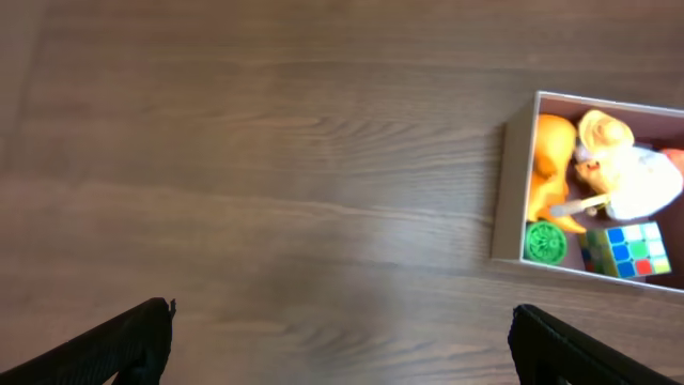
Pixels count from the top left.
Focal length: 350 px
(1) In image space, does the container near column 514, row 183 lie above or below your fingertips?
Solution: In the image, the container near column 514, row 183 is above the fingertips.
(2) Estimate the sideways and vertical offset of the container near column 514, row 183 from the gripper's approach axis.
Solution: Go 20.0 cm to the right and 9.6 cm down.
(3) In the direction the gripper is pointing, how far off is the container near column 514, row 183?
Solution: Estimated 29.9 cm.
